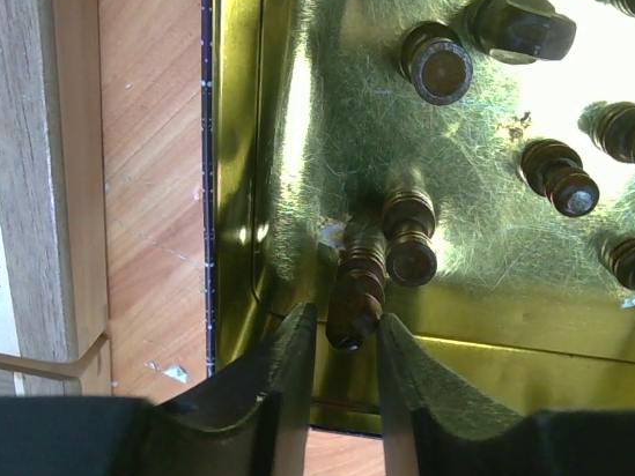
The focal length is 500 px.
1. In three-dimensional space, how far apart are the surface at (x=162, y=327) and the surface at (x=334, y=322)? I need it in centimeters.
8.9
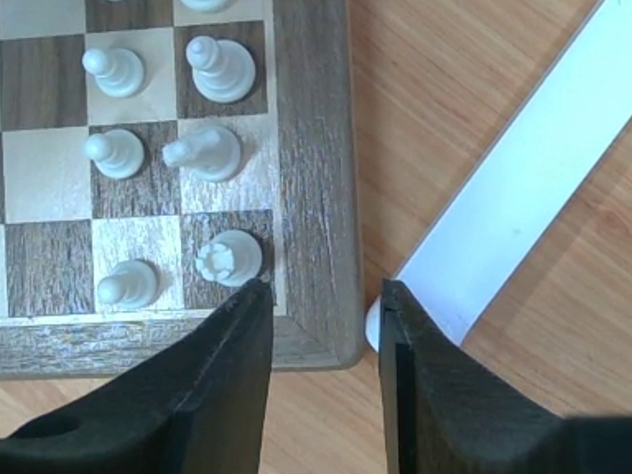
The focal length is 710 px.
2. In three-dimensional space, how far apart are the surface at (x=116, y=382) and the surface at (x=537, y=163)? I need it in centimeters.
16.5
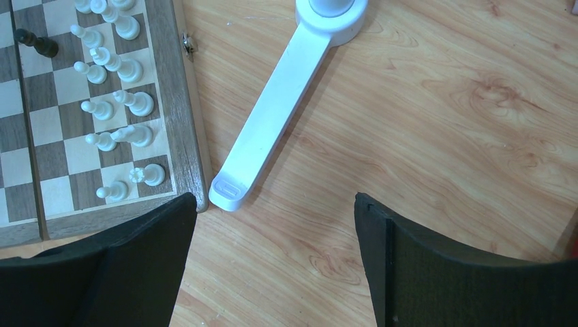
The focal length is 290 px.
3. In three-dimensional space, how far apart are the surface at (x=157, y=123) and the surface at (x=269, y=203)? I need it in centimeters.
11.5
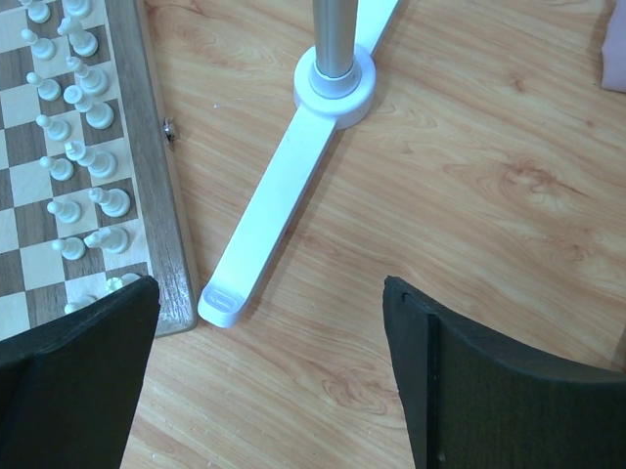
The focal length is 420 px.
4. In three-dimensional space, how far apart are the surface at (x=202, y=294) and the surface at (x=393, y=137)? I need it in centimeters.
17.6
